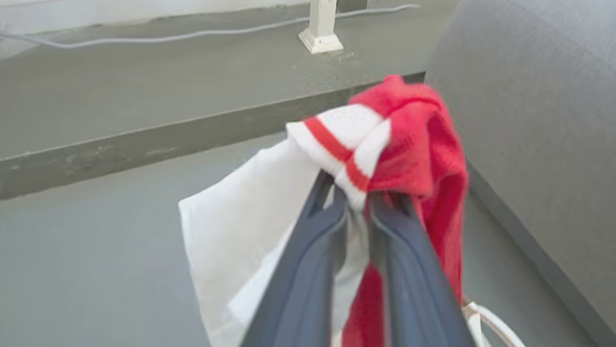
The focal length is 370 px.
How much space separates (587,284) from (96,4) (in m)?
0.91

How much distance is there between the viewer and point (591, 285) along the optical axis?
0.38 metres

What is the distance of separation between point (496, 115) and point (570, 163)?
0.343ft

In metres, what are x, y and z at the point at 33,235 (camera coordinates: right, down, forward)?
(-0.369, 0.083, 0.533)

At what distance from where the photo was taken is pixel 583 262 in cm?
37.8

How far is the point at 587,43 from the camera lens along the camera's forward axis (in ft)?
1.12

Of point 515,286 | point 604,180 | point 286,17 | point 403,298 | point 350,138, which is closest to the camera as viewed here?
point 403,298

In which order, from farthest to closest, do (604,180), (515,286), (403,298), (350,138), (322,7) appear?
1. (322,7)
2. (515,286)
3. (604,180)
4. (350,138)
5. (403,298)

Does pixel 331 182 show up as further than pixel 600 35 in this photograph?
No

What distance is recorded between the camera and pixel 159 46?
708mm

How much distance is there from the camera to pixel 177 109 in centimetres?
59.9

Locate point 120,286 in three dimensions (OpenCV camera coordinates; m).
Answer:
(-0.234, 0.141, 0.497)

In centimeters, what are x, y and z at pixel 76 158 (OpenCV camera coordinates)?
(-33.0, -2.3, 55.7)

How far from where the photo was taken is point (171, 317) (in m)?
0.47

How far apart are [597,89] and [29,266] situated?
2.273ft

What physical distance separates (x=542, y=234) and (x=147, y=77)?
2.115 ft

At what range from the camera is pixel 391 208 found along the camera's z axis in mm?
79

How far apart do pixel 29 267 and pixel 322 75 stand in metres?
0.52

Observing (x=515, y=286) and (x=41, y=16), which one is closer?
(x=515, y=286)

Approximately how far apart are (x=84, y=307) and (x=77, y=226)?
0.395 feet

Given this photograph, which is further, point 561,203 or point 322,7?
point 322,7

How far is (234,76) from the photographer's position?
66.0cm

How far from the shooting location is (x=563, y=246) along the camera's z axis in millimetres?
399
